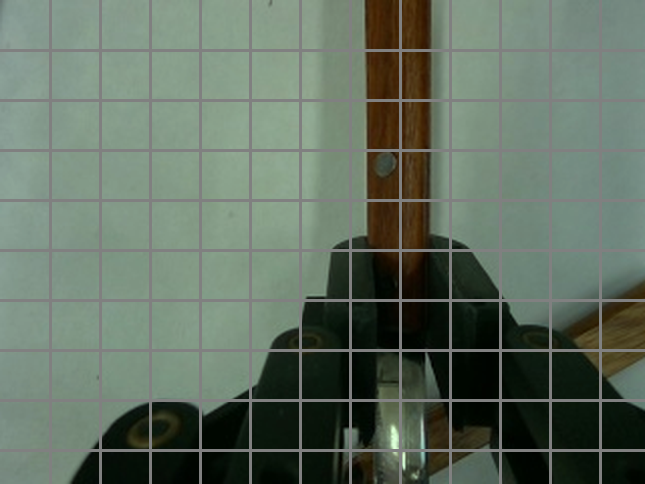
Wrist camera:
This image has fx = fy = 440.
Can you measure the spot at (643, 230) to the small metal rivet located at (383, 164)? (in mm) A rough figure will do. 89mm
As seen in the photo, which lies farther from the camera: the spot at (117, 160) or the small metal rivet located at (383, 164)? the spot at (117, 160)
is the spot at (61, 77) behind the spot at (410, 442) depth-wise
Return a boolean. true
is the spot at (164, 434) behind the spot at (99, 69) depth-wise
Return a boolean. false
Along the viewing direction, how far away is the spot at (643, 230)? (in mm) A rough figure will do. 118mm
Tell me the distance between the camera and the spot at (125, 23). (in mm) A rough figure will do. 133mm
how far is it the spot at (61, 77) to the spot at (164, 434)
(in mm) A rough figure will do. 119mm
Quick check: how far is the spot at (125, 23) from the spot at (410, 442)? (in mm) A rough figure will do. 136mm
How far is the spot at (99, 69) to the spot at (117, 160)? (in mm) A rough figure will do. 28mm
